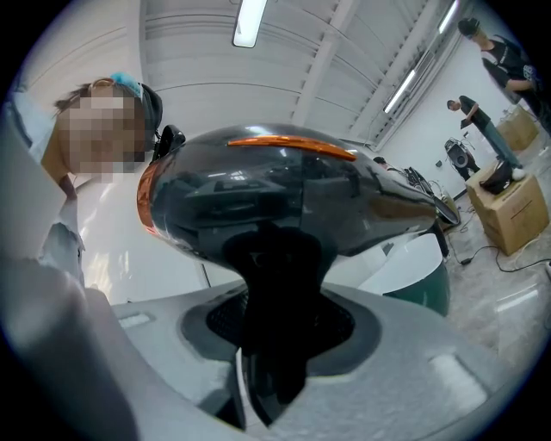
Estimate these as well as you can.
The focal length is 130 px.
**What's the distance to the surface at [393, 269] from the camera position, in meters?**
It's 1.22 m away.

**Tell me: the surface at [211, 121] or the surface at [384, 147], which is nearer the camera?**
I'd say the surface at [211, 121].

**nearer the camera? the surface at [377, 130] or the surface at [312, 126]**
The surface at [312, 126] sits closer.

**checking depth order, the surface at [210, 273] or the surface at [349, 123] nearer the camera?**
The surface at [210, 273] sits closer.

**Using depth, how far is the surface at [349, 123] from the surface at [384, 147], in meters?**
That's roughly 1.73 m.

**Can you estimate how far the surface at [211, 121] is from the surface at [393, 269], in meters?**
Estimated: 2.90 m.

